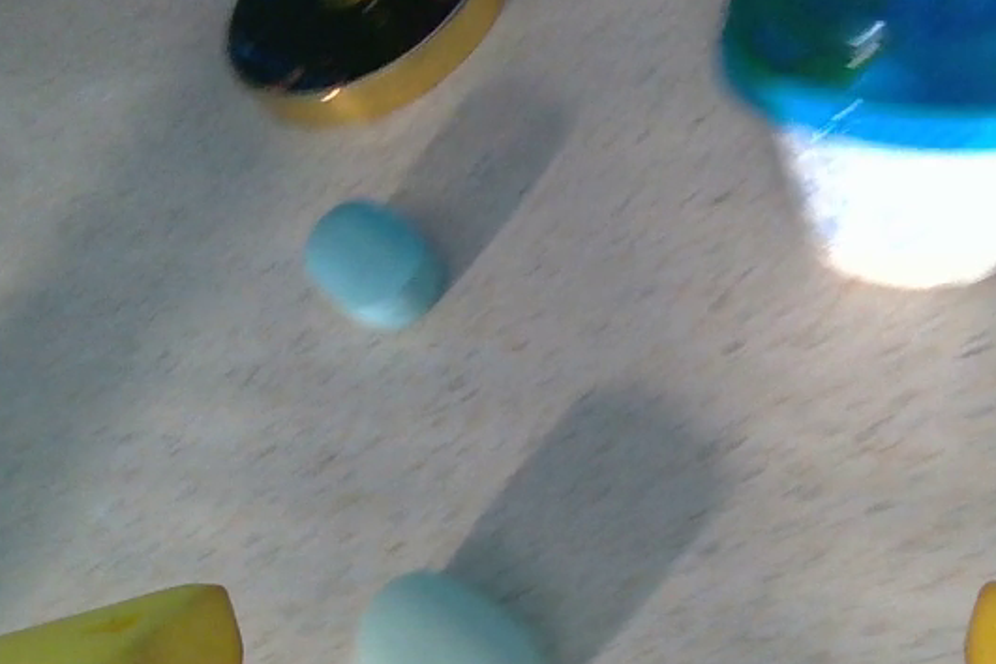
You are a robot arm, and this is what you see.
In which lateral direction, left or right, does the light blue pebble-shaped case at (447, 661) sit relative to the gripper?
Left.
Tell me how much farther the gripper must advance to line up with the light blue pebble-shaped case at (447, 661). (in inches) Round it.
Around 3 in.
